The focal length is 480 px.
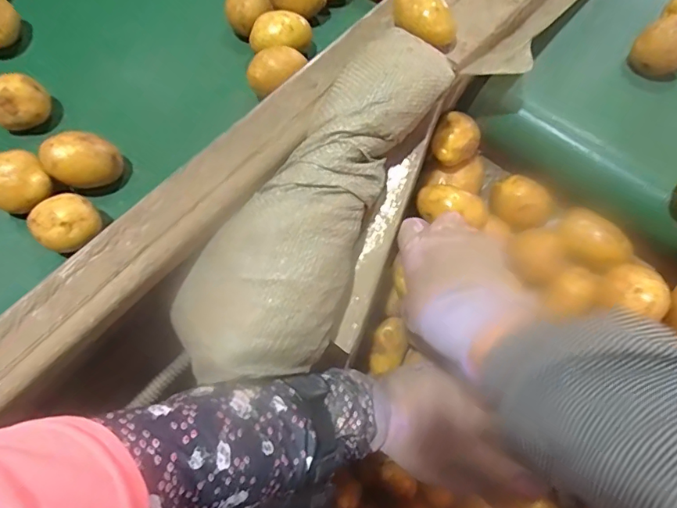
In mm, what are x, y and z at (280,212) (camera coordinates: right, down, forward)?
(-40, -29, 327)

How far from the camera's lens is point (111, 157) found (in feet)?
1.23

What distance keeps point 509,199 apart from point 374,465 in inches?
16.50

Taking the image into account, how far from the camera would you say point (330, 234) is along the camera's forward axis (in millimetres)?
334

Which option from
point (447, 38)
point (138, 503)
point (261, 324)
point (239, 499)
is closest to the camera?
point (138, 503)

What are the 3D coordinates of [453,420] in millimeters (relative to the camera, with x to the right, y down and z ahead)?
(94, 137, 391)

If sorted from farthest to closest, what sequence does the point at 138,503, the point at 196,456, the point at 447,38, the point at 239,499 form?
the point at 447,38 → the point at 239,499 → the point at 196,456 → the point at 138,503

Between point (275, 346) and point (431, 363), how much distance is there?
163mm

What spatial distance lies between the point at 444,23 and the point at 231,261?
0.25 meters

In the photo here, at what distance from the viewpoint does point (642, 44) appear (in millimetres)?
436

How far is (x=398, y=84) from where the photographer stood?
1.114 feet

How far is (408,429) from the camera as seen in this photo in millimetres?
397

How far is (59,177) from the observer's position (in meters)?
0.36

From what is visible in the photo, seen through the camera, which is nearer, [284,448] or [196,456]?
[196,456]

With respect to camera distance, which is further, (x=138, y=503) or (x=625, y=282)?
(x=625, y=282)

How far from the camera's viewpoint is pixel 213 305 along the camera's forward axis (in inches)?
12.74

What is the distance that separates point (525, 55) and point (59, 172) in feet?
1.26

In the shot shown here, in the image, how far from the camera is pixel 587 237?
432mm

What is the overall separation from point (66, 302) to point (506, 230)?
14.37 inches

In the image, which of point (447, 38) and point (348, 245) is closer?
point (348, 245)

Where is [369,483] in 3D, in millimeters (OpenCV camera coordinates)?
(42, 312, 646)

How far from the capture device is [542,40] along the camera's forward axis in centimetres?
46.7

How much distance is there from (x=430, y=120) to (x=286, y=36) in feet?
0.51
